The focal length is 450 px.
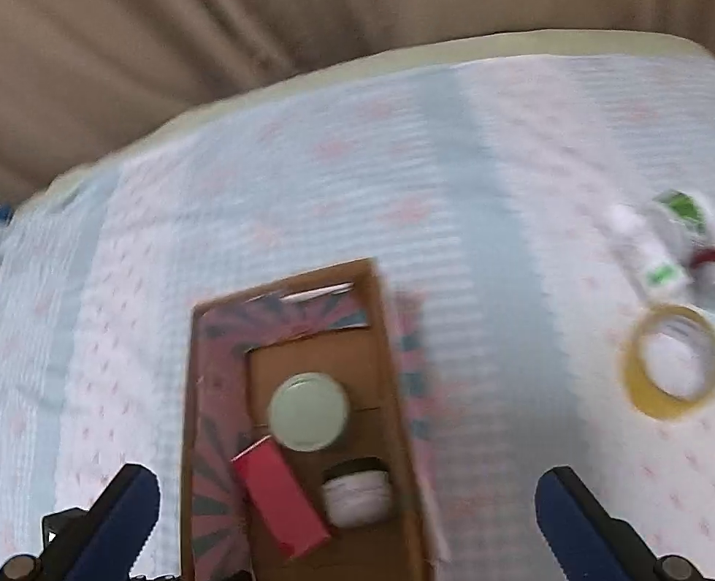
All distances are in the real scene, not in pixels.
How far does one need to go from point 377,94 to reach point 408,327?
36.8 centimetres

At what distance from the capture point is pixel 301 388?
1.212ft

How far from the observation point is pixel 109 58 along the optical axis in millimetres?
646

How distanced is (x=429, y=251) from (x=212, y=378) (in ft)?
0.80

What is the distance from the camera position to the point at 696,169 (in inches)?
16.26

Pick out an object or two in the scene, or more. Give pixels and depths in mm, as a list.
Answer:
- yellow tape roll [675,360]: 330 mm
- pale green lid [308,413]: 358 mm
- red carton [281,503]: 328 mm
- white bottle [646,254]: 348 mm
- blue checked cover [526,174]: 471 mm

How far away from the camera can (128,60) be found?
66.3cm

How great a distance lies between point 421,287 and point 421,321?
37 millimetres

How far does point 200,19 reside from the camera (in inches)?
24.17

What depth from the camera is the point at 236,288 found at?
1.629 feet

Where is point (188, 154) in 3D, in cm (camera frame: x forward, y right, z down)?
(66.0, -26.6, -22.3)

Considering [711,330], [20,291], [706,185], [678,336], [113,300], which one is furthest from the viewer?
[20,291]

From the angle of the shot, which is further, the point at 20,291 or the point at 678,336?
the point at 20,291

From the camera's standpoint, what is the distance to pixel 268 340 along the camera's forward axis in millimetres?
427

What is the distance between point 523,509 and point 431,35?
0.71 m

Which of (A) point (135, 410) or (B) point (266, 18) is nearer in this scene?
(A) point (135, 410)

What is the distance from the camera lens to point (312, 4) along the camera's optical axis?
0.70 meters

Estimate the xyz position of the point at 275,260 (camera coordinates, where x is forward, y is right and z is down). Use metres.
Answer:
(0.501, -0.092, -0.035)
